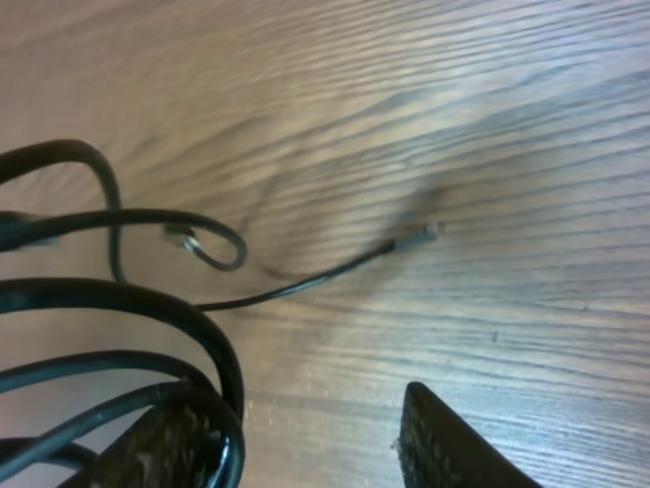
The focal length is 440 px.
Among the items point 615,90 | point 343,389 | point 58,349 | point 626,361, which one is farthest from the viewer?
point 58,349

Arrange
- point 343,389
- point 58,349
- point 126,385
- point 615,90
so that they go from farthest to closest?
point 58,349, point 126,385, point 343,389, point 615,90

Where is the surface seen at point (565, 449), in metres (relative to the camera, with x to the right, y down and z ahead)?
(0.136, 0.116, 0.250)

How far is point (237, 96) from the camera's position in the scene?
0.28 metres

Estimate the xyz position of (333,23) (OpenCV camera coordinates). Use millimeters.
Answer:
(5, -126, 250)

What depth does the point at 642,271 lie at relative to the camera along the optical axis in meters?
0.22

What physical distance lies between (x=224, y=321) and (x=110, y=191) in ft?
0.45

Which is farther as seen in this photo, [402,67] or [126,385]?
[126,385]

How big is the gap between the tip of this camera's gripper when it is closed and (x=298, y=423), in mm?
240

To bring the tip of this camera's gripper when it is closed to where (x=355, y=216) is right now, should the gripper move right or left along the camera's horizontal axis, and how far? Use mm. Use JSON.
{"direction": "right", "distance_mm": 21}

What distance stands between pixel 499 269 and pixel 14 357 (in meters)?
0.46

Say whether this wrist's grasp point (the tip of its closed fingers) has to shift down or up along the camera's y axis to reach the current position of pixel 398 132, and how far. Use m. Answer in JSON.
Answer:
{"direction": "up", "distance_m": 0.097}

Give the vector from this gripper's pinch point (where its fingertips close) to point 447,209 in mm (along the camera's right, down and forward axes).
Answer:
(71, -54, 153)

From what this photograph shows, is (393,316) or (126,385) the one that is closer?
(393,316)

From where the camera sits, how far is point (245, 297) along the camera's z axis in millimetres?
310

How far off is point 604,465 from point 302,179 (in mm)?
236

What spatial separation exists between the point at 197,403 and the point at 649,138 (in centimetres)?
22.9

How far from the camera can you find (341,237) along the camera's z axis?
0.900 ft

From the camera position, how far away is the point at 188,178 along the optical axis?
1.009 ft

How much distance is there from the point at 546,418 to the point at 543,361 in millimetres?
35

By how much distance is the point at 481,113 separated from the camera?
0.759ft

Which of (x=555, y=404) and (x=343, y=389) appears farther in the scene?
(x=343, y=389)

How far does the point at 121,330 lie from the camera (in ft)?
1.19

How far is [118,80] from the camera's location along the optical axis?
0.31 m

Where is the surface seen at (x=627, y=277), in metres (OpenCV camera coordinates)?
(0.151, 0.017, 0.222)

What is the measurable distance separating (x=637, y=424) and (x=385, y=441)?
0.14 metres

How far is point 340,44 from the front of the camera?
0.823 ft
